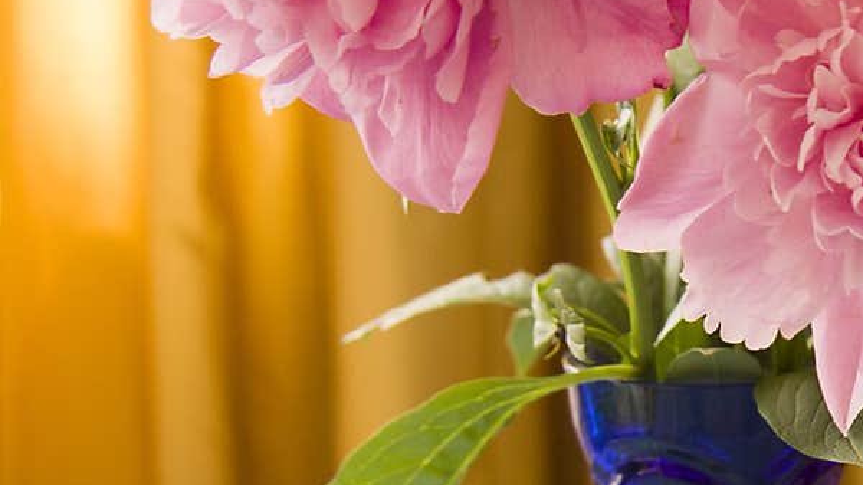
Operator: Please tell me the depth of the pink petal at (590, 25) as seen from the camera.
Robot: 61.4 centimetres
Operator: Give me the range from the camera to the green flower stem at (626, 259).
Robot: 69.5 centimetres
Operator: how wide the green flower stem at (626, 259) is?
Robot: 0.7 centimetres
